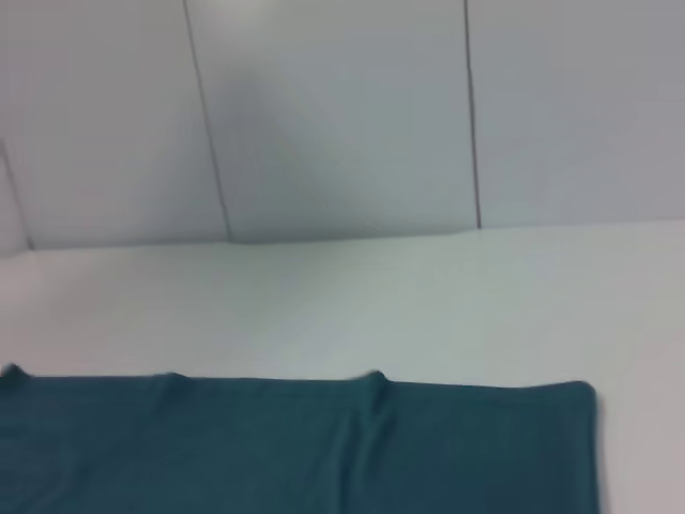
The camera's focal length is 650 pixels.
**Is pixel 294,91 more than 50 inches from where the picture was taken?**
No.

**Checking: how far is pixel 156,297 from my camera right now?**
It's roughly 32.3 inches from the lens.

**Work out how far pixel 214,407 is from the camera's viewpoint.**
20.7 inches from the camera.

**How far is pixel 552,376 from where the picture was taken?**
That's 19.9 inches.

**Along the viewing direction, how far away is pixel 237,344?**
Roughly 25.4 inches from the viewpoint.

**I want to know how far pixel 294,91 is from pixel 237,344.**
approx 16.4 inches

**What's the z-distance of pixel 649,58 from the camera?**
About 31.7 inches from the camera.

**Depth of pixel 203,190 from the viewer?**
It's 39.4 inches away.

